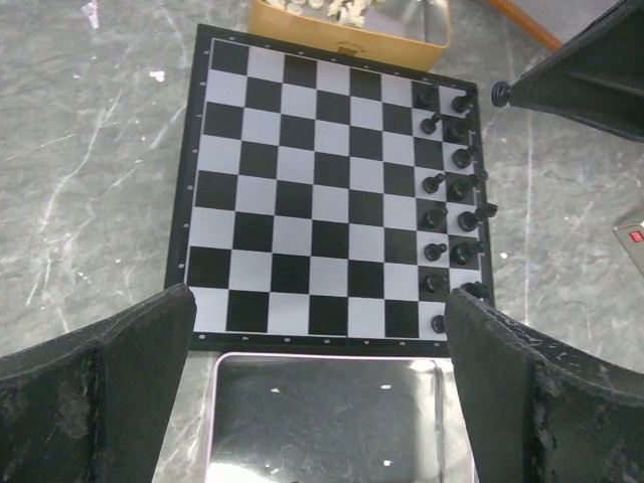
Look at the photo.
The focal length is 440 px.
### What's the depth of the chequered board near <311, 156> in this frame? [cm] Leave out the unit.
38.0

### Relative to the gripper, is the chequered board near <311, 156> on the left?
Yep.

